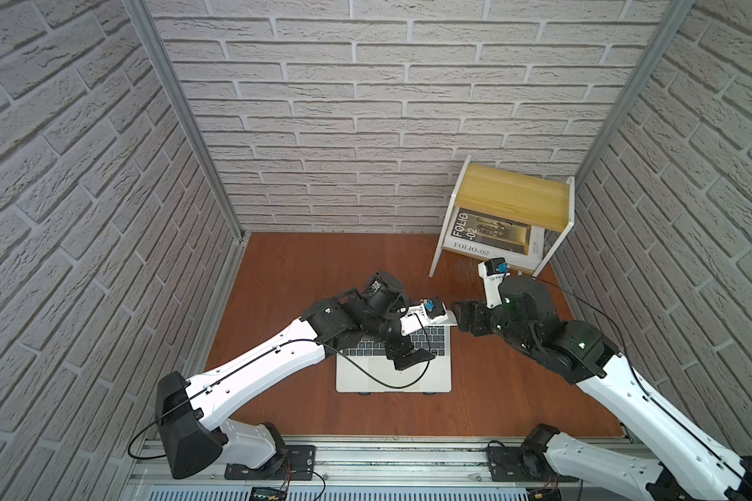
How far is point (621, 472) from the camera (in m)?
0.51
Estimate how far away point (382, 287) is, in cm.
51.3
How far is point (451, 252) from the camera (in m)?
0.97
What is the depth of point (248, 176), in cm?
107.6
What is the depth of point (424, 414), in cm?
83.2
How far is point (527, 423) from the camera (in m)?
0.82
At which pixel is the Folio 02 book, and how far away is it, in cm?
(474, 231), 96.2 cm
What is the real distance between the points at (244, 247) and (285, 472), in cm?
76.7
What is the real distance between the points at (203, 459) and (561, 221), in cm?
87.0
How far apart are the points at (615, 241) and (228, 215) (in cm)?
123.6
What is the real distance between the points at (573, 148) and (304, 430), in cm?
111.5
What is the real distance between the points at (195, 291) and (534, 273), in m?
1.00
